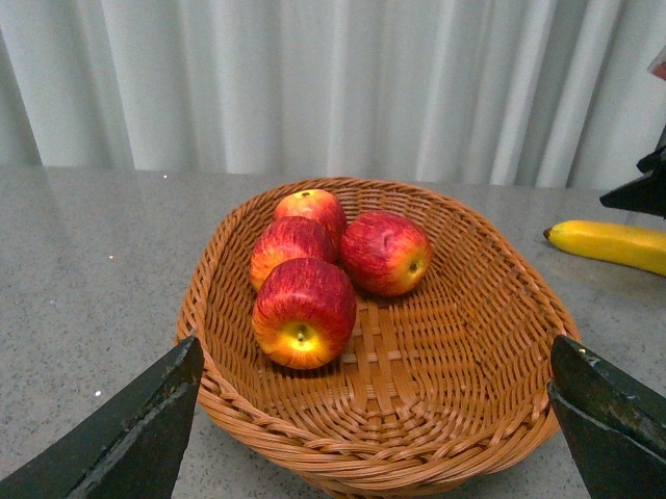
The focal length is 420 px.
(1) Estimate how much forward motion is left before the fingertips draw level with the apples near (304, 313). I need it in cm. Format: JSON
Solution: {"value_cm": 11.6}
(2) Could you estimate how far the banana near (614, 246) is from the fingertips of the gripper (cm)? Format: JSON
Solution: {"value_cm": 44.0}
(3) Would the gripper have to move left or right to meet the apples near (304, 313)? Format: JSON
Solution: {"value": "left"}
